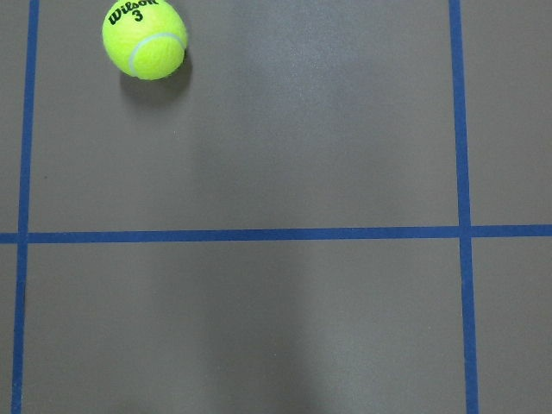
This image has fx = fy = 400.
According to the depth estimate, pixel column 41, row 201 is thirty-eight centimetres from the camera.
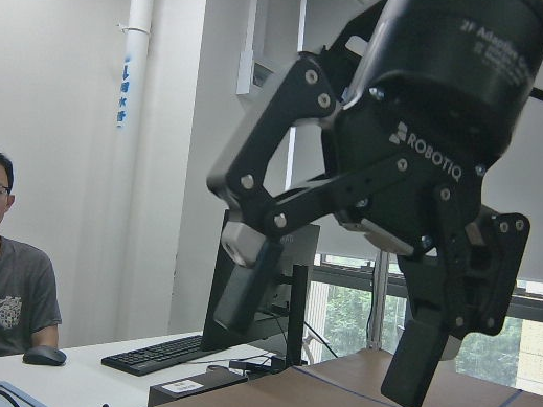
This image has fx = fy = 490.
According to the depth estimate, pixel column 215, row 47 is two hundred fifty-four centimetres from the camera.
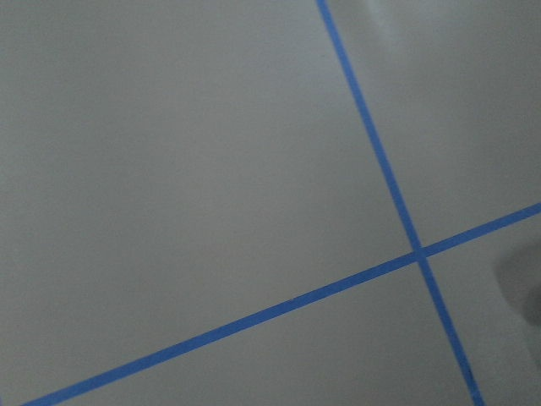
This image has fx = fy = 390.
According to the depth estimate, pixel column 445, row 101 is forty-two centimetres from the camera.
